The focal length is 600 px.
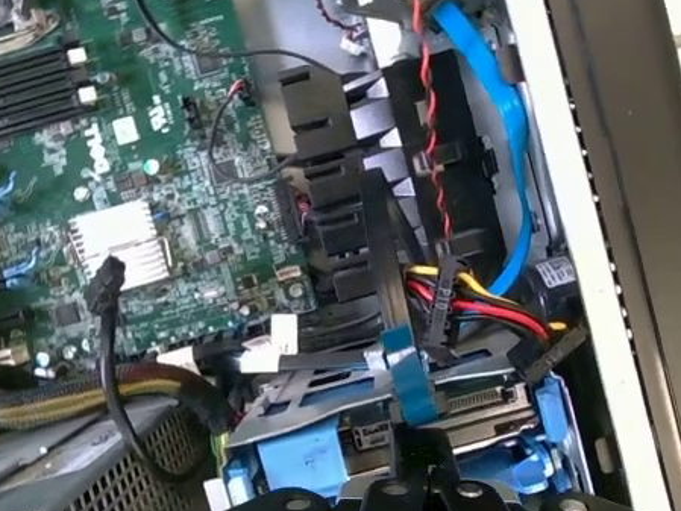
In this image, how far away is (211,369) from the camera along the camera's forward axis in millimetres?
289

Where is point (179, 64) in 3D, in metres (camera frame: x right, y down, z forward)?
(-0.087, -0.104, 0.335)

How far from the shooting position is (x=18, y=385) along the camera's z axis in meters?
0.28

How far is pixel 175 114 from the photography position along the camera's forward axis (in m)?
0.34

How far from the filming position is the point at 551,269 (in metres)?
0.21

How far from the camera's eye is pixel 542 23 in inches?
6.78

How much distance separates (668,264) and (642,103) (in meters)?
0.05

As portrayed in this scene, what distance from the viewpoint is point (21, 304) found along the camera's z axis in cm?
34.3

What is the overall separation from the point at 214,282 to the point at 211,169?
0.206ft

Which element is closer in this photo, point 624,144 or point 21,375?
point 624,144

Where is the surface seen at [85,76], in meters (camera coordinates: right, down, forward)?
(-0.132, -0.093, 0.320)

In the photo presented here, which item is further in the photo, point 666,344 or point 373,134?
point 373,134

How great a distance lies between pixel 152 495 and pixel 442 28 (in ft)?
0.75

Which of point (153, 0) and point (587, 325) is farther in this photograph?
point (153, 0)

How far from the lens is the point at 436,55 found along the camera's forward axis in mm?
240

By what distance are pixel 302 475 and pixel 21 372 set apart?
17.5cm

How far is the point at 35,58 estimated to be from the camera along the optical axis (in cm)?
33.4
